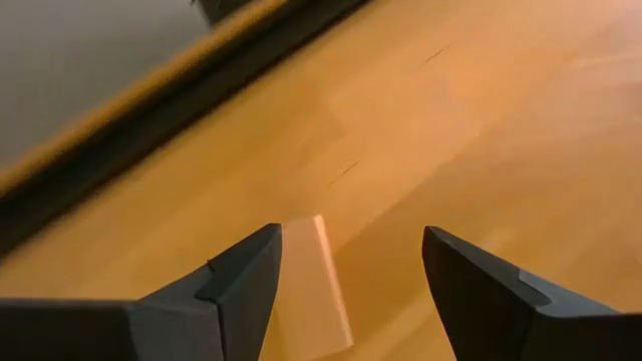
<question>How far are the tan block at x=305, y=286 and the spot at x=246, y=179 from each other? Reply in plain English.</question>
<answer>About 6.4 centimetres apart.</answer>
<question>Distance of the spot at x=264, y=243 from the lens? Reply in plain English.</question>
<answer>About 8.6 centimetres from the camera.</answer>
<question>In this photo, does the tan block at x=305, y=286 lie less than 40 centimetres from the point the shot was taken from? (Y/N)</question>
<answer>Y</answer>
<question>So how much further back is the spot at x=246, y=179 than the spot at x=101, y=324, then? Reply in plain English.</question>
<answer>The gap is 13.5 centimetres.</answer>
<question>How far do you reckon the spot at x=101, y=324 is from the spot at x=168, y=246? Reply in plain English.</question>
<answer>My estimate is 13.9 centimetres.</answer>
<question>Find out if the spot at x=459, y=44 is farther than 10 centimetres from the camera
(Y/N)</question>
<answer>Y</answer>
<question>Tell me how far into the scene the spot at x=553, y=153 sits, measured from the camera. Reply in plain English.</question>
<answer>19.6 centimetres.</answer>
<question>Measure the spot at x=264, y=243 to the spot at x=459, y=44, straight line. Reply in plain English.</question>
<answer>It comes to 17.7 centimetres.</answer>
